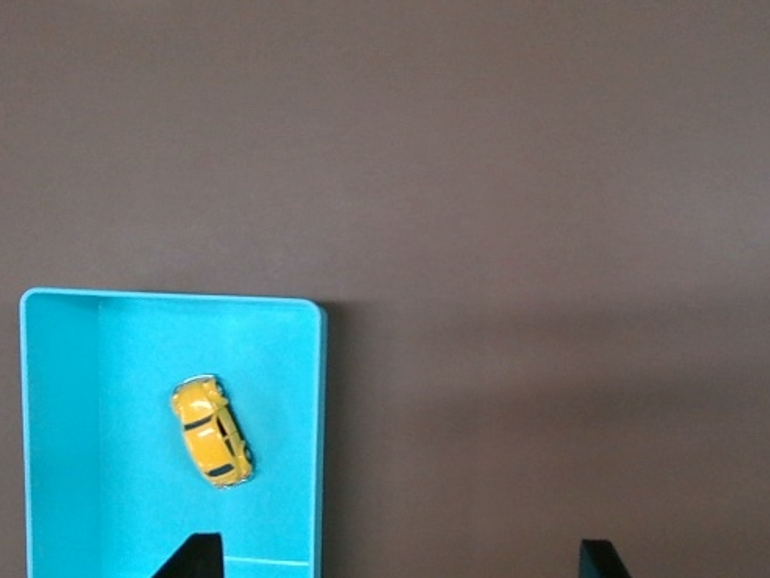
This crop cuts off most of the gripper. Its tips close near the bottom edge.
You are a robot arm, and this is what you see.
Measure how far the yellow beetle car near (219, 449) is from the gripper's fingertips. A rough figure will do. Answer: around 45 cm
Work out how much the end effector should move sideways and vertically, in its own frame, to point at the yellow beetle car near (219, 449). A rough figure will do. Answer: 20 cm left; 7 cm down
